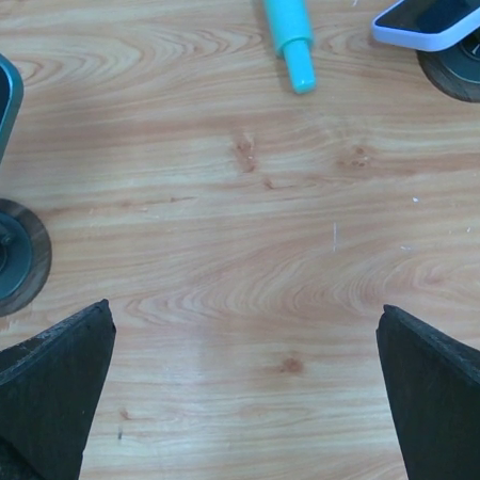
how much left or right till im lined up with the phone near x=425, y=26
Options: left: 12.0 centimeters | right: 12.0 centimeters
right: 12.0 centimeters
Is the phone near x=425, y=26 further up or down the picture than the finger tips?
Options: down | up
up
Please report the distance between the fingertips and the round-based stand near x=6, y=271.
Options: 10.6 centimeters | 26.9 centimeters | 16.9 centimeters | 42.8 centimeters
26.9 centimeters
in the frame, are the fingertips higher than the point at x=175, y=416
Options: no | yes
yes
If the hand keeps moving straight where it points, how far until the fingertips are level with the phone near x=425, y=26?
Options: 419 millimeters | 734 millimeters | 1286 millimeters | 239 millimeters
239 millimeters
